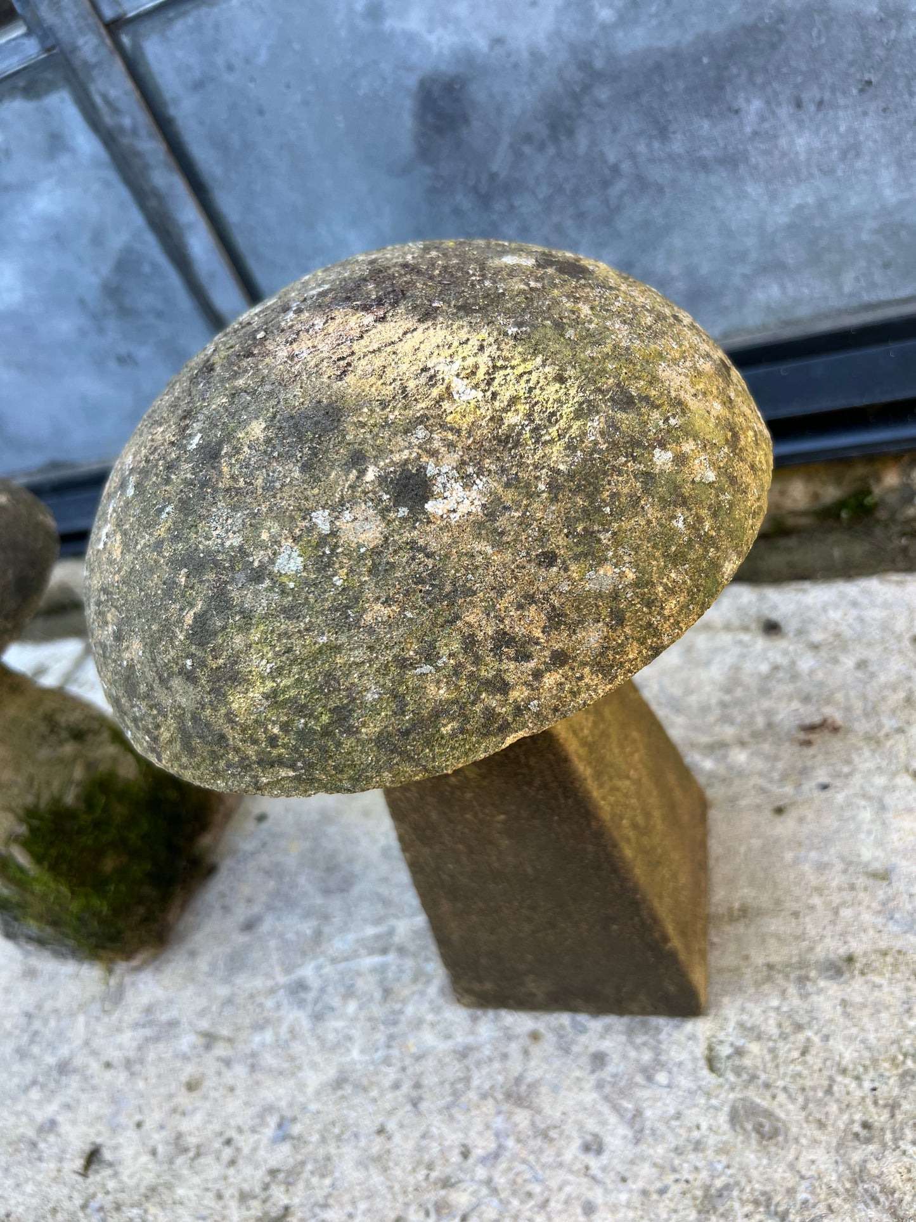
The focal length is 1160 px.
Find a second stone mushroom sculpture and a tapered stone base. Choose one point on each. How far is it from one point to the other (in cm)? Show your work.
Second stone mushroom sculpture: at (449, 595), depth ≈ 75.4 cm
Tapered stone base: at (568, 867), depth ≈ 103.7 cm
Difference in the image plane ≈ 26.1 cm
Depth difference = 103.7 - 75.4 = 28.3 cm
Total distance = √(difference in the image plane² + depth difference²) = √(26.1² + 28.3²) = 38.5 cm
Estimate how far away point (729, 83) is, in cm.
137.2
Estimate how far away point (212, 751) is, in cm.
80.1
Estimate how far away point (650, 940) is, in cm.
107.4
